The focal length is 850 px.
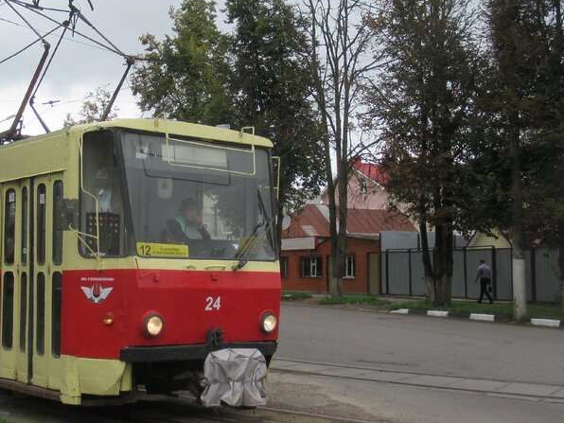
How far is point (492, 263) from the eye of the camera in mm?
34036

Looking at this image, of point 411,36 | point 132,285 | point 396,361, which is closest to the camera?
point 132,285

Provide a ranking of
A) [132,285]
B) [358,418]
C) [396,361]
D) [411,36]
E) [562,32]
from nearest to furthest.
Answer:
[132,285] → [358,418] → [396,361] → [562,32] → [411,36]

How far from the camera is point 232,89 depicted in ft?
117

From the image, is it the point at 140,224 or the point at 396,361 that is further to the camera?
the point at 396,361

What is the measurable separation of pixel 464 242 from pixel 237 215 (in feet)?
110

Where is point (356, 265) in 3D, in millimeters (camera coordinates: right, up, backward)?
(3627, -2688, -43204)

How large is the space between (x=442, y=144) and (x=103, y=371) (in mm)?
21593

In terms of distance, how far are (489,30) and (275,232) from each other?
1801 cm

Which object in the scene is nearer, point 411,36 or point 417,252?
point 411,36

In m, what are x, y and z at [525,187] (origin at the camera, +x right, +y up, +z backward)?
(6.71, 0.65, -24.75)

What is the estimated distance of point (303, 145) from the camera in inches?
1353

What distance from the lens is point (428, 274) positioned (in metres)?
31.3

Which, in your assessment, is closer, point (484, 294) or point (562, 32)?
point (562, 32)

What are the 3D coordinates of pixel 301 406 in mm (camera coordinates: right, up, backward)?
(236, -2483, -10966)

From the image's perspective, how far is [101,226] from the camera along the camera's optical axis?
8293mm

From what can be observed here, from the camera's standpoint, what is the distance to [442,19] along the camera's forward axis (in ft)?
94.3

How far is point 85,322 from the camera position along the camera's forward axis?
8.40 metres

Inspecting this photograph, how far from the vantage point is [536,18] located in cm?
2459

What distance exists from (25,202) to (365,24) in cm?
2573

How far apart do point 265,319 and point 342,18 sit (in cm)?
2640

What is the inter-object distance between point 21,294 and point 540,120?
17.9 m

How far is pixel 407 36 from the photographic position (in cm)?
2917
